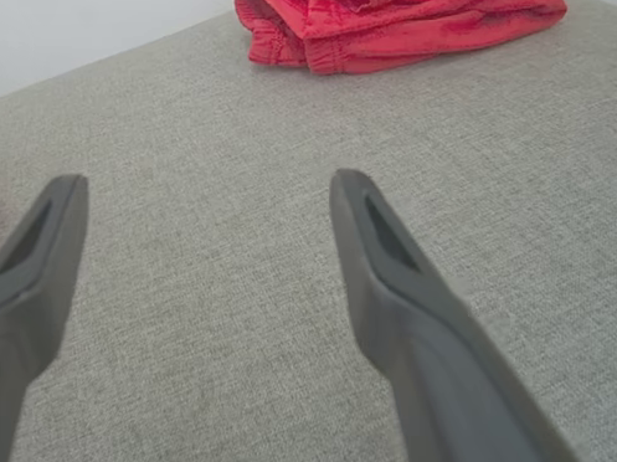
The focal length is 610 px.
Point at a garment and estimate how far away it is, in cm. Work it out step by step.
Location: (343, 8)
Endpoints: (236, 11), (564, 3)
Size in pixels = sqrt((564 - 236)^2 + (11 - 3)^2) = 328 px
True size: about 18.9 cm
Distance from the camera = focal length * true size / size in pixels = 610 * 18.9 / 328 = 35.1 cm
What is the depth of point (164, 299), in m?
0.234
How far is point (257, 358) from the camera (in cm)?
20.5
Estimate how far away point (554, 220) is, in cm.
22.3
